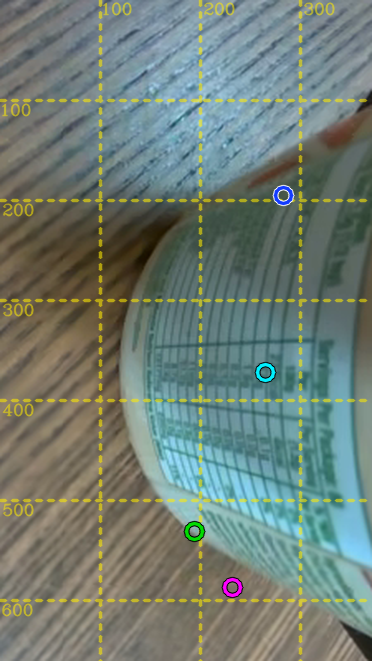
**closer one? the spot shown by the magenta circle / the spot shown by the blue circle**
spot shown by the blue circle

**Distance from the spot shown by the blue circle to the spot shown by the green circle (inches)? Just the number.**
2.2

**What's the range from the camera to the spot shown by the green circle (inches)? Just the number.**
3.6

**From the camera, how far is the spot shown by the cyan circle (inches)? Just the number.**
2.5

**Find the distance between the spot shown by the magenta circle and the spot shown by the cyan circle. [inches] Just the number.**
2.3

